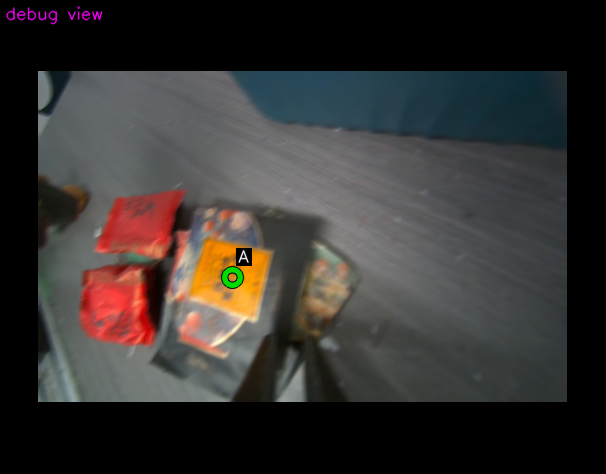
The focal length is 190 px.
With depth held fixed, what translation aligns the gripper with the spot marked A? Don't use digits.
Left four centimetres; up two centimetres.

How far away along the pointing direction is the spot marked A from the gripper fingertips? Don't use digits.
Two centimetres.

